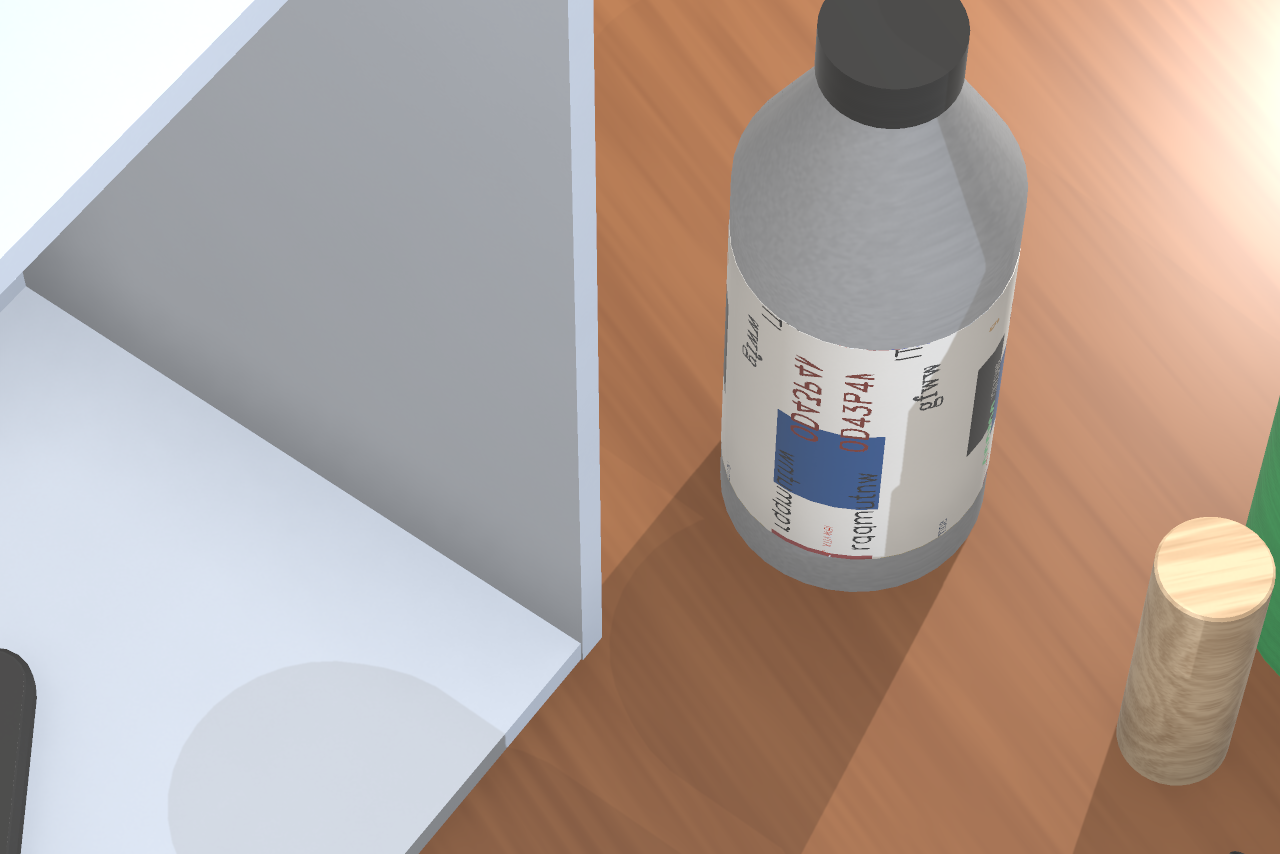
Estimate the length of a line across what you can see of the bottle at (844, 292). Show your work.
Physical size ≈ 6.0 cm
Endpoints: (726, 287), (1012, 301)
Size in pixels = √((1012 − 726)² + (301 − 287)²) = 286 px
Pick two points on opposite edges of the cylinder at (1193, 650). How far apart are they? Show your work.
Physical size ≈ 2.4 cm
Endpoints: (1137, 637), (1251, 665)
Size in pixels = √((1251 − 1137)² + (665 − 637)²) = 117 px
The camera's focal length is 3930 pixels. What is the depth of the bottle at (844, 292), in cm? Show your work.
Distance from the camera = focal length × physical size / size in pixels = 3930 × 6.0 / 286 = 82.4 cm
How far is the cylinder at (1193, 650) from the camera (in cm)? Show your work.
Distance from the camera = focal length × physical size / size in pixels = 3930 × 2.4 / 117 = 80.6 cm
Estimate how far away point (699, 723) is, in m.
0.881
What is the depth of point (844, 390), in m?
0.827
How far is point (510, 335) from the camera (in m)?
0.793
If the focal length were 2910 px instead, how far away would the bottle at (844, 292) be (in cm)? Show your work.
Distance from the camera = focal length × physical size / size in pixels = 2910 × 6.0 / 286 = 61.0 cm
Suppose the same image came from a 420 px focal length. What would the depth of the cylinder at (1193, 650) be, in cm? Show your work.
Distance from the camera = focal length × physical size / size in pixels = 420 × 2.4 / 117 = 8.6 cm
